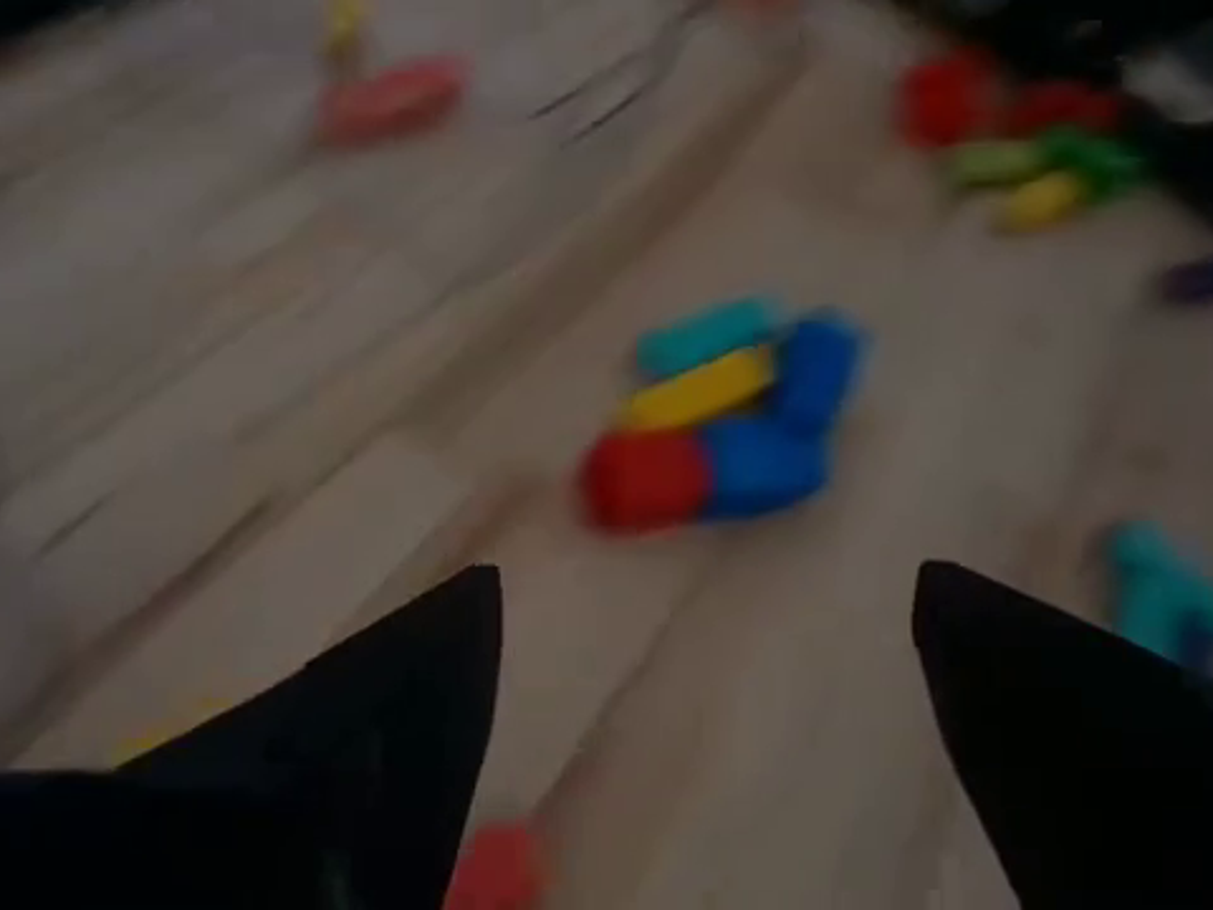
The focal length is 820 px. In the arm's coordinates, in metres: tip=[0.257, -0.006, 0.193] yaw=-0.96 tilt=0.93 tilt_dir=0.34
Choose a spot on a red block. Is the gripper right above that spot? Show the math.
Red block: pixel (645, 468)
Spot straight below the gripper: (469, 811)
Offset right in the image ≈ 0.050 m
Offset up in the image ≈ 0.124 m
Image right, in the arm's axes = (cos(yaw), sin(yaw)) = (cos(-0.96), sin(-0.96)) = (0.574, -0.819)
Image up, in the arm's axes = (-sin(yaw), cos(yaw)) = (0.819, 0.574)
Move = offset right × image right + offset up × image up = 0.050 × (0.574, -0.819) + 0.124 × (0.819, 0.574) = (0.130, 0.030) m
Goal = tip + move = (0.257, -0.006) + (0.130, 0.030) = (0.387, 0.024) m
Distance to move = √(0.130² + 0.030²) = 0.133 m
Lined up (within 0.02 m)? 0.133 ≥ 0.02, so no
